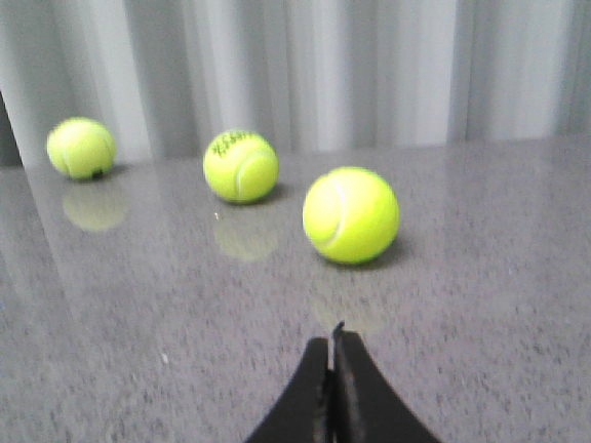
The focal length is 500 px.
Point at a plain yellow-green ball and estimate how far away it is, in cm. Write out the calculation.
Position in the image: (352, 215)
Edges: (303, 215), (399, 215)
Size in pixels = 399 - 303 = 96 px
Physical size: about 6.6 cm
Distance = focal length * physical size / size in pixels = 500 * 6.6 / 96 = 34.4 cm
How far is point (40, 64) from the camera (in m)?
0.603
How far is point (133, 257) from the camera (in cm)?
38.1
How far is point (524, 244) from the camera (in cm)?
37.6
